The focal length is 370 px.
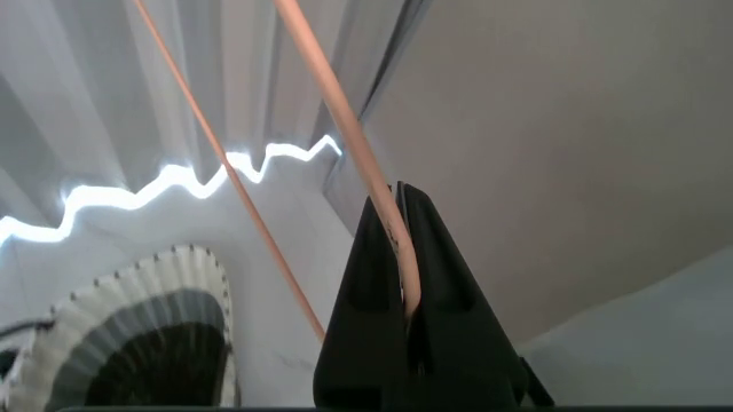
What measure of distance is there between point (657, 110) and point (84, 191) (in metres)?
1.406

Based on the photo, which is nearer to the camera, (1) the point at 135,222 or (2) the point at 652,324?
(2) the point at 652,324

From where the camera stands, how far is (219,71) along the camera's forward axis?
961 mm

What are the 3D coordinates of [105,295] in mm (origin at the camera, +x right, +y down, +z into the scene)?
(-468, 165, 670)

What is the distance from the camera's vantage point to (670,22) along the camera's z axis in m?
0.566

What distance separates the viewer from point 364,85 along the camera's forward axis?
4.111 ft

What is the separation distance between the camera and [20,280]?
97.9 centimetres

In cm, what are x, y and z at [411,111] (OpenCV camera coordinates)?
(13.9, -26.7, 105.2)

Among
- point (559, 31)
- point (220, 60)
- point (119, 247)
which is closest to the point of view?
point (559, 31)

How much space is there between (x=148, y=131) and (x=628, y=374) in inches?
54.57

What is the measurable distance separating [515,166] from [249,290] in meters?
0.856

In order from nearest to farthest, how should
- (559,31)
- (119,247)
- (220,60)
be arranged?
(559,31) → (220,60) → (119,247)

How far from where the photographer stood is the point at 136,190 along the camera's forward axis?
1.172 meters

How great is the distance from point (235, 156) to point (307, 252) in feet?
1.366

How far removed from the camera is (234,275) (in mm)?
1178

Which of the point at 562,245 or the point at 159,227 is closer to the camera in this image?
the point at 562,245

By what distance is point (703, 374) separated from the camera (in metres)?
0.765

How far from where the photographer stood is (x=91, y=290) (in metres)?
0.640

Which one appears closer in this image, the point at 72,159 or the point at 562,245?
the point at 562,245

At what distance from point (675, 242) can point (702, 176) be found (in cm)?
12.3

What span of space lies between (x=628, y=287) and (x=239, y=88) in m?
1.055

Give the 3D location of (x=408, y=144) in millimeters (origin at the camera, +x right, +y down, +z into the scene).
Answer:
(134, -178, 1090)

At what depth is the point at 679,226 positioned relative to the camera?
0.633 meters
